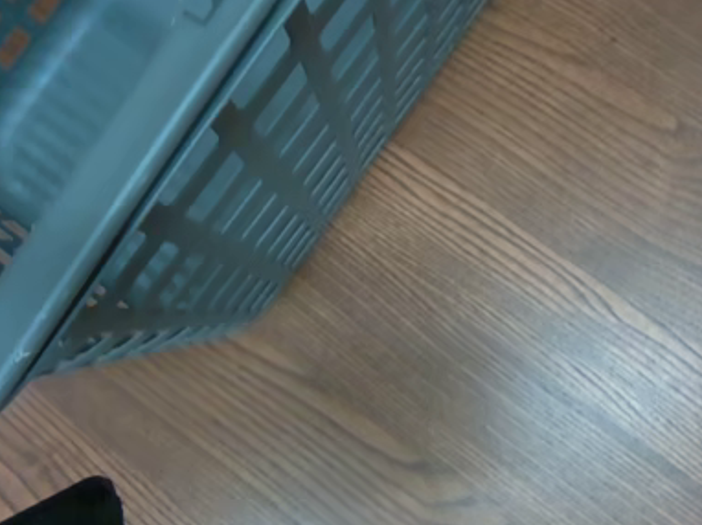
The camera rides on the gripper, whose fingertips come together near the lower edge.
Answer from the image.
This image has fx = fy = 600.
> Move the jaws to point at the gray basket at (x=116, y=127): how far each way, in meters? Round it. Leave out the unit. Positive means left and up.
(0.07, 0.05)
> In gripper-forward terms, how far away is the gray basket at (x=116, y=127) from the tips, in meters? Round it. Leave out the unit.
0.07
